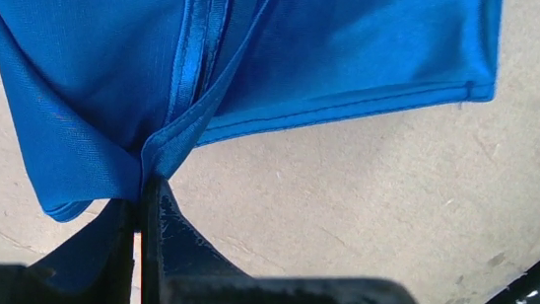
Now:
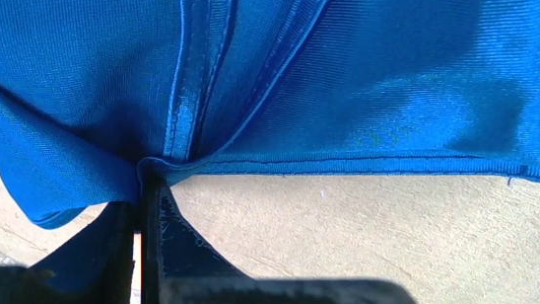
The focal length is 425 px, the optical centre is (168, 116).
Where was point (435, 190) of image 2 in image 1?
[360, 168]
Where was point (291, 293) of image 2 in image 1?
on the gripper
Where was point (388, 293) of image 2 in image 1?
on the gripper
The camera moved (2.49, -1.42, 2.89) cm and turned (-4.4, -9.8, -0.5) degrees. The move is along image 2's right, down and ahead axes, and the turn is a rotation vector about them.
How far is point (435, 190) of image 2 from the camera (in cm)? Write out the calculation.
Match in image 1: (360, 168)
Lens distortion: small
With the camera's turn undone = (360, 168) rotated by (4.4, 9.8, 0.5) degrees = (454, 141)
Shift in y = 141 - 190 = -49 px
Pixels from centre = 141 - 116 = 25 px
Depth = (focal length × move down - pixels from centre × move ahead) / shift = (425 × (-1.42) - 25 × 2.89) / (-49) = (-603.5 - 72.25) / (-49) = -675.75 / (-49) = 13.8 cm
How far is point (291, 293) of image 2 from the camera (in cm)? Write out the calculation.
Match in image 1: it moves with the camera, so can't triangulate
Estimated depth ≈ 3.3 cm
